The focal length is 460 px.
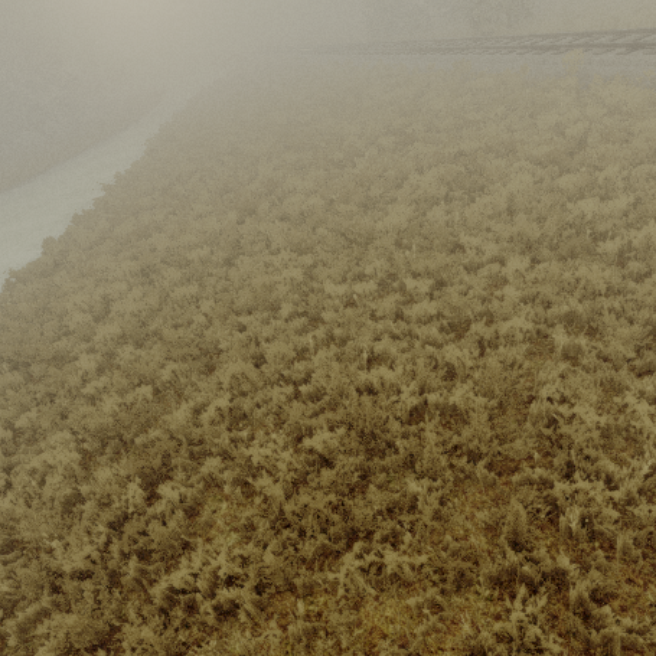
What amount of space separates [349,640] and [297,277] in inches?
270

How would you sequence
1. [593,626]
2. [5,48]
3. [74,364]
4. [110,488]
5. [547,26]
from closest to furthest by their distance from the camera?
[593,626] → [110,488] → [74,364] → [547,26] → [5,48]

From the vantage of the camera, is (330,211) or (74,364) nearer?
(74,364)

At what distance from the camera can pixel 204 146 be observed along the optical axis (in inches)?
932

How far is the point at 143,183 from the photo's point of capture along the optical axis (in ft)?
69.1

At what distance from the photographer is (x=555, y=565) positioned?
432 cm

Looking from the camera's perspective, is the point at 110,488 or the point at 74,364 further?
the point at 74,364

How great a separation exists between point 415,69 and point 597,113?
13262 millimetres

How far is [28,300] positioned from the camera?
13.4 meters

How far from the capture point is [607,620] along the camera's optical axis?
3833mm

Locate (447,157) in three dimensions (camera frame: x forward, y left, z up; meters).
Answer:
(13.23, -3.27, 4.65)

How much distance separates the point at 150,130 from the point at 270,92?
11.4 metres

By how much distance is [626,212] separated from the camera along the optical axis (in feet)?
29.8

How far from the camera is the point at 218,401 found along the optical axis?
6.92 meters

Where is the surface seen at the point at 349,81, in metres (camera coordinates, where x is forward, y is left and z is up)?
(28.42, -1.20, 14.48)

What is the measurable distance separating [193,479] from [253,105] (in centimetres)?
2821

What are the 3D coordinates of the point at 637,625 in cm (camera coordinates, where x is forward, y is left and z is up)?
(382, -260, -251)

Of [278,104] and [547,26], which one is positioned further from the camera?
[278,104]

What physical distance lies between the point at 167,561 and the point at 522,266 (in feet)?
23.3

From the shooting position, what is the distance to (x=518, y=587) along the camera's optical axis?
164 inches

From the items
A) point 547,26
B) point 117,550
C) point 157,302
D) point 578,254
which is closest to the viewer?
point 117,550
